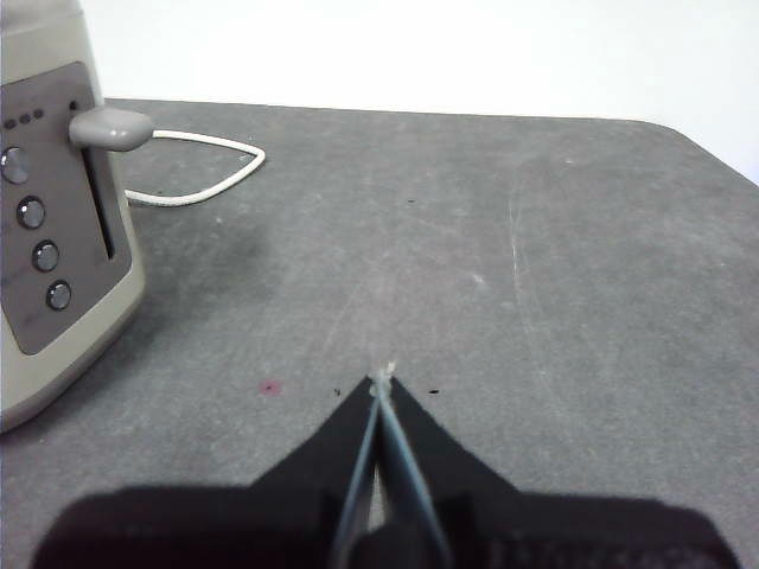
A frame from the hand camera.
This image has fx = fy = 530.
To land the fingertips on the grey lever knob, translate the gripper twelve centimetres to the left, five centimetres up and twelve centimetres forward.
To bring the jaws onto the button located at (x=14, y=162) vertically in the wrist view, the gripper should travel four centimetres up.
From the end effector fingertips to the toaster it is nineteen centimetres.
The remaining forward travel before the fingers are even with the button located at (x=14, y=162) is ten centimetres.
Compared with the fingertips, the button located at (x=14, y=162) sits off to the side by fifteen centimetres to the left.
